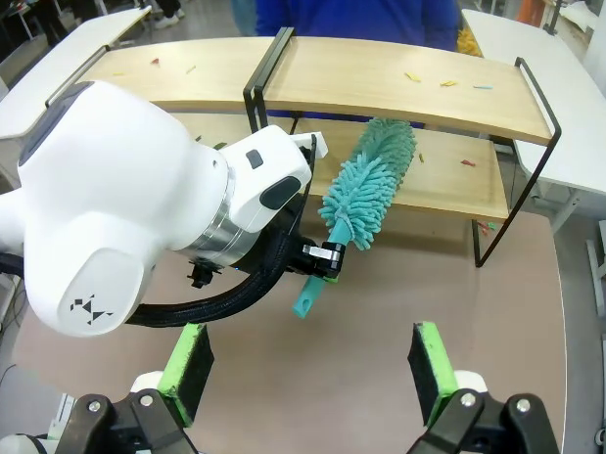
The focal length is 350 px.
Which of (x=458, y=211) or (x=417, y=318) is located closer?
(x=458, y=211)

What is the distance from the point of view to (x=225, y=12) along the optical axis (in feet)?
10.847

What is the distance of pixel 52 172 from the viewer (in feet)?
0.507

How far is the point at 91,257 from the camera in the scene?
17.0cm

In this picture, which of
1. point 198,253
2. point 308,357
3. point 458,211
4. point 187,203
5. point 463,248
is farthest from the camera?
point 463,248

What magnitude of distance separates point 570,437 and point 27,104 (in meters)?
2.795

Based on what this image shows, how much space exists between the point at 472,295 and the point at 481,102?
372 mm

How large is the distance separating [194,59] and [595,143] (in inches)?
46.01

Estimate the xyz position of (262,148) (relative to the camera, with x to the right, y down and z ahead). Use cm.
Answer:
(-3.1, -6.1, 27.0)

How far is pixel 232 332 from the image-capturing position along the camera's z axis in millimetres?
616

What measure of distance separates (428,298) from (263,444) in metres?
0.393

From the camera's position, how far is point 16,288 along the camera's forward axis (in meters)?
1.632

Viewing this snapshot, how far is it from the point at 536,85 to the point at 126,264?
0.566m

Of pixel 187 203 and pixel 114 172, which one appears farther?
pixel 187 203

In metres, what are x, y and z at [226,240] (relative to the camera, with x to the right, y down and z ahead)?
(-0.056, 0.010, 0.254)

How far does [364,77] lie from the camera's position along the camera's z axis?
450 mm

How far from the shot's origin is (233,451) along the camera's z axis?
0.495 m

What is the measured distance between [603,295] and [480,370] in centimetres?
137.1

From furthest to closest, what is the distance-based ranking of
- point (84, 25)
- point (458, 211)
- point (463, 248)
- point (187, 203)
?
point (84, 25) > point (463, 248) > point (458, 211) > point (187, 203)

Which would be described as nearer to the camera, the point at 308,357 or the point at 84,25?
the point at 308,357

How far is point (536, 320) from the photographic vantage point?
1.872ft

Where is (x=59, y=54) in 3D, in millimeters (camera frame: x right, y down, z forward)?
(-1413, -1013, 1524)

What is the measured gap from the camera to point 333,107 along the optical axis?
42.2cm
